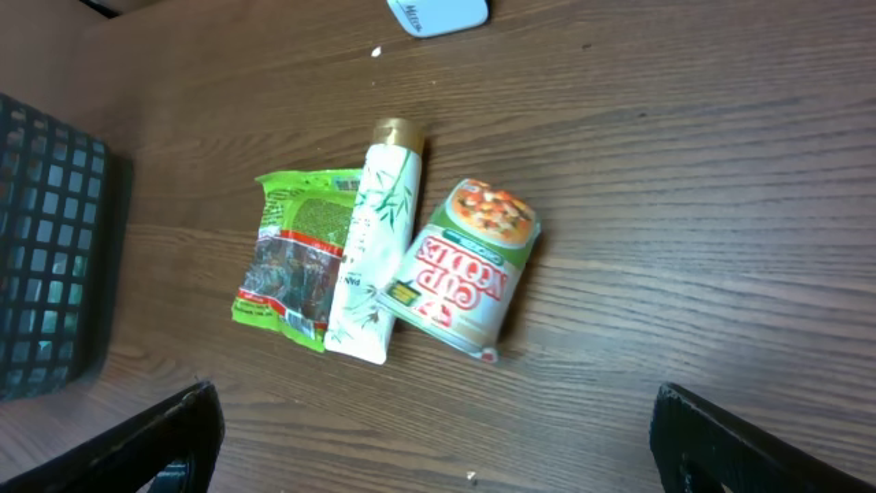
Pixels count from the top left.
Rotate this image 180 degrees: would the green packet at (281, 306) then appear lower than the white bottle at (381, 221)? no
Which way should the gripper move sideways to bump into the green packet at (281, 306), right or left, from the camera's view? left
